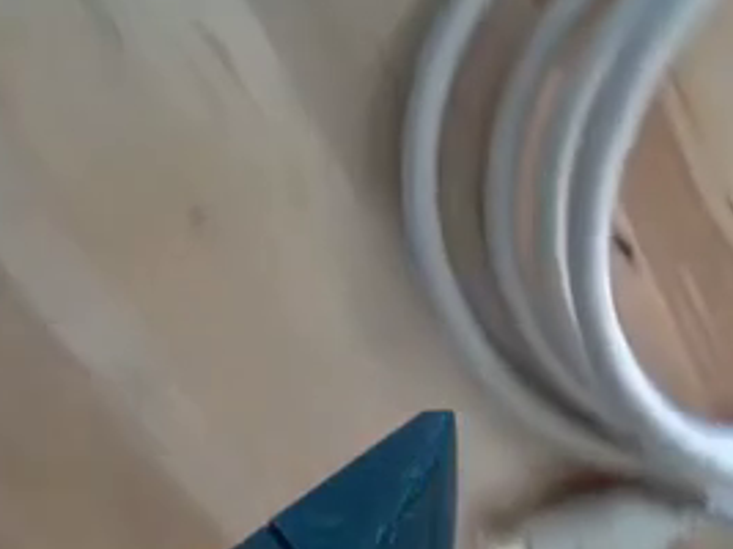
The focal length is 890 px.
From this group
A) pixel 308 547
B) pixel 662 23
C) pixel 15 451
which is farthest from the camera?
pixel 15 451

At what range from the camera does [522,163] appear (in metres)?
0.158

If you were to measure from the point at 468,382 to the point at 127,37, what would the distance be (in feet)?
0.301

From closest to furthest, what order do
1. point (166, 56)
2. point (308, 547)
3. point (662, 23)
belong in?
point (308, 547)
point (662, 23)
point (166, 56)

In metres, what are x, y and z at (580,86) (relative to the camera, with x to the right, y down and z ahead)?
(0.037, -0.032, 0.148)

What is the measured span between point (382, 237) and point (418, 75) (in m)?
0.032

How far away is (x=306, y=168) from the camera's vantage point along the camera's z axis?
16.9 centimetres

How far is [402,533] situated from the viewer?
7.9 centimetres

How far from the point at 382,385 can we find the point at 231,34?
0.074m

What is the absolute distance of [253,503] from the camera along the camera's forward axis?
19.2cm

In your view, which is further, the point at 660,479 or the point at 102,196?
the point at 660,479

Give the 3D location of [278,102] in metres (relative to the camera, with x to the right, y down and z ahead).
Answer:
(-0.015, -0.030, 0.165)

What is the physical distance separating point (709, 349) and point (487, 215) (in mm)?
65

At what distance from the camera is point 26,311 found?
174mm

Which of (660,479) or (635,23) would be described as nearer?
(635,23)

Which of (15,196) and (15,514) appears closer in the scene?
(15,196)

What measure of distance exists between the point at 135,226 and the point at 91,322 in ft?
0.068

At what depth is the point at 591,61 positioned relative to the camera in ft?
0.481

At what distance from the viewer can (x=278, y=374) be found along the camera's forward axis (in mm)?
183

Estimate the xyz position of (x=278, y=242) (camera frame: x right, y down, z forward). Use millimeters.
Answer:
(-15, -6, 174)

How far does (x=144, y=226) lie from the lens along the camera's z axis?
0.170m

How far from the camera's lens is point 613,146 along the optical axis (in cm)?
14.8

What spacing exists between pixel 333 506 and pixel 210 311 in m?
0.102
